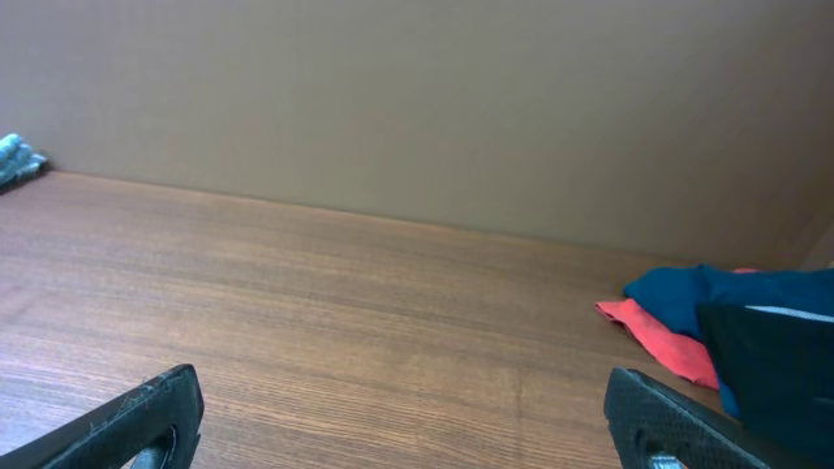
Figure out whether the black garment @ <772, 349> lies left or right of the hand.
right
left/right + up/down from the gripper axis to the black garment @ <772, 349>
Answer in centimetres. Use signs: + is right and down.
[30.1, 16.4]
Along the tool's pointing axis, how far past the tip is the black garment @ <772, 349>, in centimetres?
21.0
